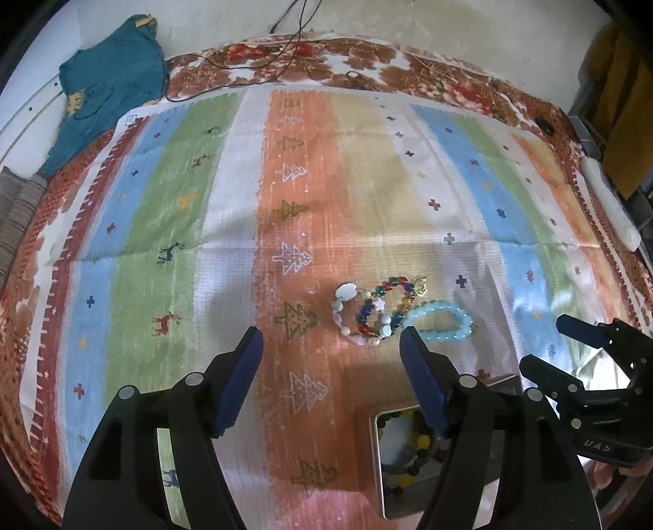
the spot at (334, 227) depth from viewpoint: 11.3 in
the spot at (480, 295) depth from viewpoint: 10.4 in
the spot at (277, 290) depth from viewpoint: 9.7 in
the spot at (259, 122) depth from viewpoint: 14.5 in
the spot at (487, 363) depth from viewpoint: 8.9 in
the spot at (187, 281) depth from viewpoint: 9.2 in
